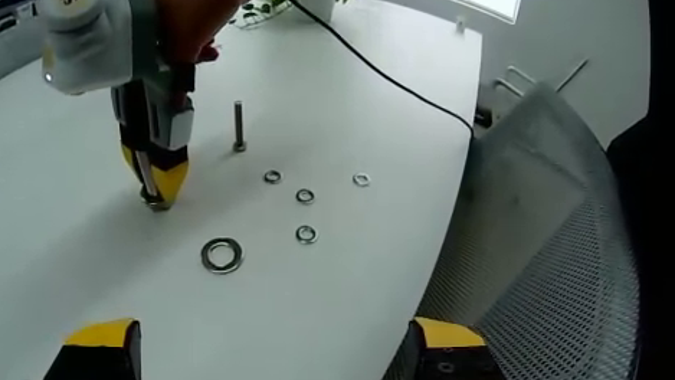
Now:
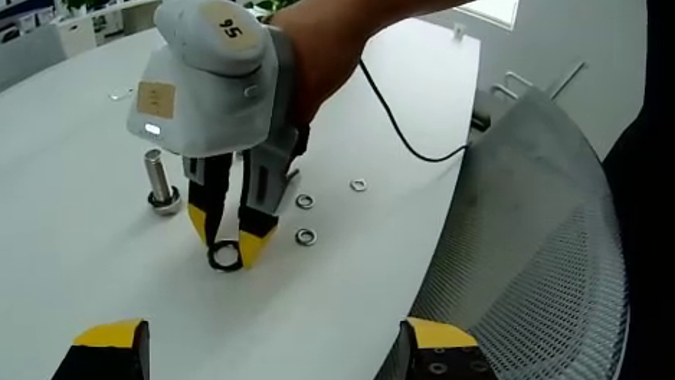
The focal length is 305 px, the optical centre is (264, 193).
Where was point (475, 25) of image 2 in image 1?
[476, 18]
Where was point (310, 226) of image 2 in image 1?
[311, 223]
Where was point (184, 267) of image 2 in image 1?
[179, 264]
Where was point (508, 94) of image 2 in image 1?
[511, 89]
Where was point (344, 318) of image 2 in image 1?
[347, 320]
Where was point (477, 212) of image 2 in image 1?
[482, 209]
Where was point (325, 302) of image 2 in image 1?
[327, 303]
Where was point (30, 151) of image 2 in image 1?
[23, 143]
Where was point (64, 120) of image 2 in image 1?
[57, 110]
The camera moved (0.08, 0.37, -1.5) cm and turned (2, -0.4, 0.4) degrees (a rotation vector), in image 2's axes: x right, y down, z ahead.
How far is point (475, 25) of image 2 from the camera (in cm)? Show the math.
In image 1: (476, 18)
Lens distortion: too large to triangulate
Depth ≈ 174.8 cm
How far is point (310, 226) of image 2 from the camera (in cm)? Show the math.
In image 1: (311, 223)
Lens distortion: small
With the camera's turn undone = (311, 223) rotated by (-2, 0.4, -0.4) degrees = (314, 233)
Shift in y = 233 − 226 = 7 px, too small to triangulate
Depth ≈ 29.3 cm
